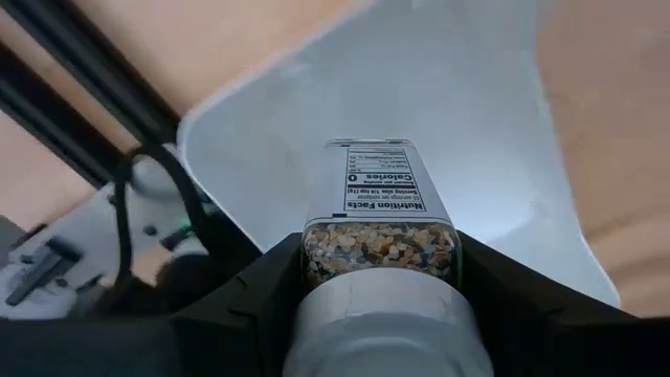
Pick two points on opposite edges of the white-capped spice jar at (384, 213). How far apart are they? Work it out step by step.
True span ≈ 3.6 cm
Endpoints: (308, 215), (445, 212)
Span in the image = √((445 − 308)² + (215 − 212)²) = 137 px
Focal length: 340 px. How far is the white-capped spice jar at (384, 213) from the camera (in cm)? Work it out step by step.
Distance from the camera = focal length × true span / span in the image = 340 × 3.6 / 137 = 8.9 cm
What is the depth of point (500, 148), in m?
0.209
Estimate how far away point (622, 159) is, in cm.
21.0
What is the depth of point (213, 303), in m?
0.063
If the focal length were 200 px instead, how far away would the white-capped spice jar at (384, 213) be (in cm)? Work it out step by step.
Distance from the camera = focal length × true span / span in the image = 200 × 3.6 / 137 = 5.3 cm
